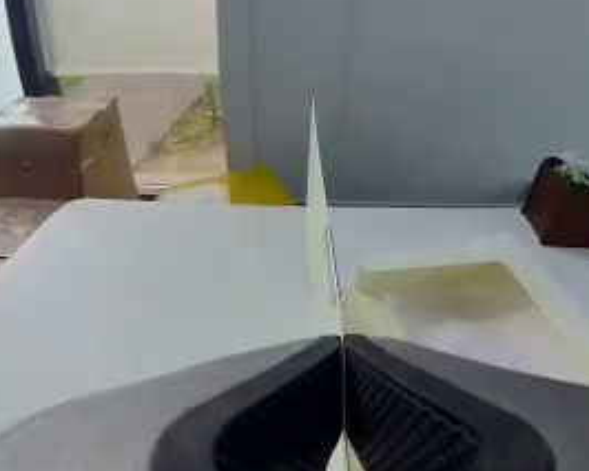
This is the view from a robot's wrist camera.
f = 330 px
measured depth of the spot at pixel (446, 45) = 808 millimeters
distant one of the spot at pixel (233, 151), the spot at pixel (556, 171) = The spot at pixel (233, 151)
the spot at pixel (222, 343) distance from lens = 377 millimeters
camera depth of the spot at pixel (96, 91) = 1296 millimeters
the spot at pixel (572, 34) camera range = 726 millimeters
